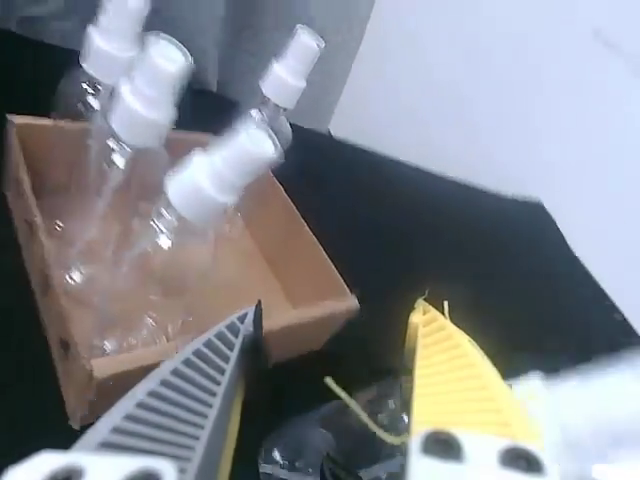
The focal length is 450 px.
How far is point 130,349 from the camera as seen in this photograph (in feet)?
0.794

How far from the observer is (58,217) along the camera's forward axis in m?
0.271

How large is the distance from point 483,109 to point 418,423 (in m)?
0.848

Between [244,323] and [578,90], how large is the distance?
2.535 ft

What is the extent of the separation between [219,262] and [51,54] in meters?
0.247

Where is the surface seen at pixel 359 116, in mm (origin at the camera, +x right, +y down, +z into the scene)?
(117, -277, 1074)

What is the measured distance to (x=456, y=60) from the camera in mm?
879

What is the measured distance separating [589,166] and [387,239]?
44.4 centimetres

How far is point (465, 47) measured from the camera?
0.862 metres

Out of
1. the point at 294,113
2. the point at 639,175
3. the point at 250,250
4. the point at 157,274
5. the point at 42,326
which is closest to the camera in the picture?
the point at 157,274

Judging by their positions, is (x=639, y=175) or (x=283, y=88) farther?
(x=639, y=175)

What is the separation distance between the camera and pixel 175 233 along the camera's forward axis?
180 mm

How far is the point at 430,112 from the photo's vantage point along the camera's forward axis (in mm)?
922

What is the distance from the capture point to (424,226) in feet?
1.665

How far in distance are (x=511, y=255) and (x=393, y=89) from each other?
0.561 m

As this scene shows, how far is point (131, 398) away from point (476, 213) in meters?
0.578

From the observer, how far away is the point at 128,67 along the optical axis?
209 mm

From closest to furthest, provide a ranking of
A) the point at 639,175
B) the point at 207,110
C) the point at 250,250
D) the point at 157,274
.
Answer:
1. the point at 157,274
2. the point at 250,250
3. the point at 207,110
4. the point at 639,175

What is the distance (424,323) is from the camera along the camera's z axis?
115 mm

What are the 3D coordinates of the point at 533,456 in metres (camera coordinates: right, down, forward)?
(0.036, 0.036, 0.074)

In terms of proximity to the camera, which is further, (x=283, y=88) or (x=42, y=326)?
(x=283, y=88)

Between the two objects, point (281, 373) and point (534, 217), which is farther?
point (534, 217)

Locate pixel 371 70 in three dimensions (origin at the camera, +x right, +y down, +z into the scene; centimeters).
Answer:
(14.2, -37.8, 105.5)
